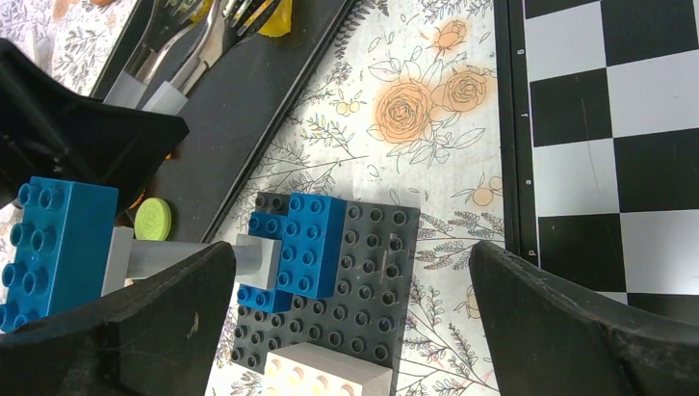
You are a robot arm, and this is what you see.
Is the spot at (x=530, y=220) less than 4 inches out from the lens? Answer yes or no.
Answer:
No.
What depth would a depth sensor at the camera report for the spot at (x=310, y=248) (inches)? A rough figure will do.
Answer:
10
Which one is deeper in the image, the spot at (x=206, y=378) or the spot at (x=311, y=108)?
Answer:
spot at (x=311, y=108)
